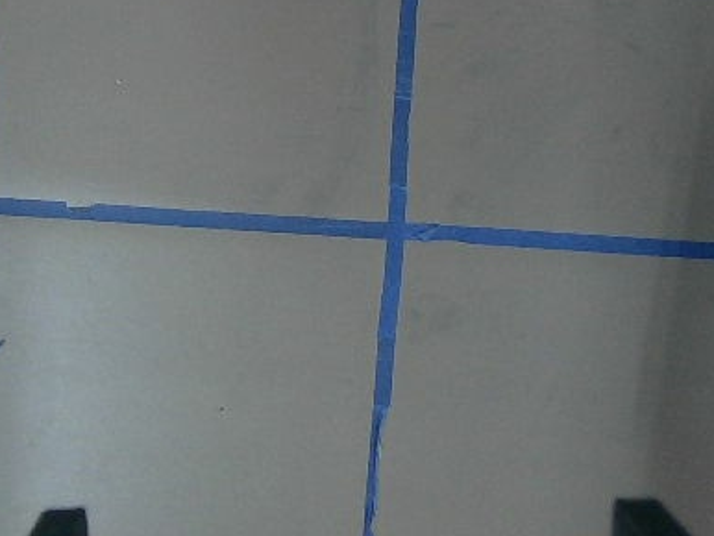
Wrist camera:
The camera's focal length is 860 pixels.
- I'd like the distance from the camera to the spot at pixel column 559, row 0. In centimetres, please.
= 49.7
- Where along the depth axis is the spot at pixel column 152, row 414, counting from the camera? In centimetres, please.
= 49.9
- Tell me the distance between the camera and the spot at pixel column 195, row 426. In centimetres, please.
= 50.1
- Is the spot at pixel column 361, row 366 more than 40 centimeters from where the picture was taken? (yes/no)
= yes
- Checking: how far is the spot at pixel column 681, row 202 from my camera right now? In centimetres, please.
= 51.3
